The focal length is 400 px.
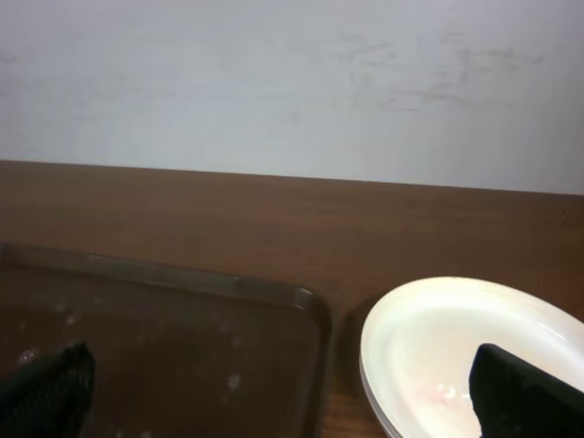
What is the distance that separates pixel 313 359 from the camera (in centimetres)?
31.1

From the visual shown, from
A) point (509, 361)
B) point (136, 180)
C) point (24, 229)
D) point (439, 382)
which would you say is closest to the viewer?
point (509, 361)

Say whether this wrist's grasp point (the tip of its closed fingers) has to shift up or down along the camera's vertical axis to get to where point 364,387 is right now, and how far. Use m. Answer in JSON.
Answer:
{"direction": "down", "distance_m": 0.083}

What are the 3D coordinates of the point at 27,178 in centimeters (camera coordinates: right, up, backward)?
(-43.1, 6.6, -62.5)

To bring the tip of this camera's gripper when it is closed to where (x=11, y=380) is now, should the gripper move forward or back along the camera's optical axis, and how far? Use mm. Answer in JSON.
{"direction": "back", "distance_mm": 26}

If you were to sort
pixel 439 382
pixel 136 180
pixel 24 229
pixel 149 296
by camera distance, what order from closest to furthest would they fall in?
pixel 439 382 < pixel 149 296 < pixel 24 229 < pixel 136 180

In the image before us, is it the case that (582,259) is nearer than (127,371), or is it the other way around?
(127,371)

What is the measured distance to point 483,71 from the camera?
1.736 ft

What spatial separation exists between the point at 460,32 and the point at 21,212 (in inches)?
24.75

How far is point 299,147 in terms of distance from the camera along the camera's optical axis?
2.006ft

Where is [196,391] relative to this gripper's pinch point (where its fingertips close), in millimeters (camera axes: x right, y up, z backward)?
(-66, -90, -188)

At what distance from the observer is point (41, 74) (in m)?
0.605

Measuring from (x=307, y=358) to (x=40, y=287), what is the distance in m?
0.272

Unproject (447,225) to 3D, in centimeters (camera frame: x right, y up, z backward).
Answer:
(19.6, -0.8, -50.5)

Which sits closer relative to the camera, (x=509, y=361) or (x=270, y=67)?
(x=509, y=361)

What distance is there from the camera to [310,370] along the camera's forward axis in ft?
0.990

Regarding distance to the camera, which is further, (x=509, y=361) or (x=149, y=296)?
(x=149, y=296)

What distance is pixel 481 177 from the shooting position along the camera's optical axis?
0.599 meters

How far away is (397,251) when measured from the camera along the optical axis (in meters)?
0.453

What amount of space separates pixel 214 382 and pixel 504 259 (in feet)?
1.094

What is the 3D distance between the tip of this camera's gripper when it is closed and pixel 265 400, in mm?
206

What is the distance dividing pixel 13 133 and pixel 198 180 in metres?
0.343

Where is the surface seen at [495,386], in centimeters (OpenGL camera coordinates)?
(4.4, -3.6, -8.5)

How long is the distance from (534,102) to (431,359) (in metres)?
0.415

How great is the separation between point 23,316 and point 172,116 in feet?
1.212

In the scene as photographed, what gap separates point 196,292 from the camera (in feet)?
1.242

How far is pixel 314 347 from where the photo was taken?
1.054ft
